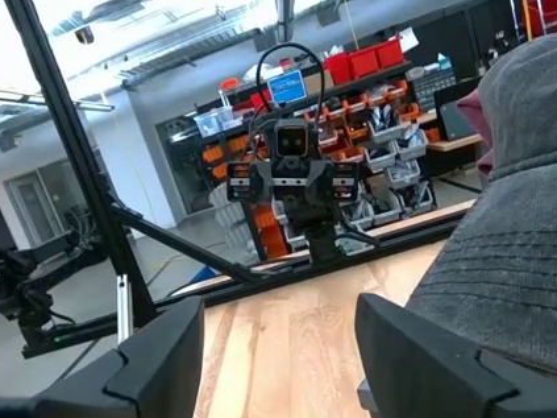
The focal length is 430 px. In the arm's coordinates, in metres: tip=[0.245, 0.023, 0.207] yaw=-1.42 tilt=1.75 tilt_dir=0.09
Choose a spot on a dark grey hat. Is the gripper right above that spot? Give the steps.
Dark grey hat: at (539, 284)
Going straight down, the gripper lands: below the image
Error right in the image ≈ 0.070 m
Error up in the image ≈ 0.011 m
Image right, in the arm's axes = (cos(yaw), sin(yaw)) = (cos(-1.42), sin(-1.42)) = (0.150, -0.989)
Image up, in the arm's axes = (-sin(yaw), cos(yaw)) = (0.989, 0.150)
Move = error right * image right + error up * image up = 0.070 * (0.150, -0.989) + 0.011 * (0.989, 0.150) = (0.021, -0.068) m
Goal = tip + move = (0.245, 0.023) + (0.021, -0.068) = (0.266, -0.045) m
Length of the move = sqrt(0.021^2 + (-0.068)^2) = 0.071 m
Lined up (within 0.02 m)? 0.071 >= 0.02, so no
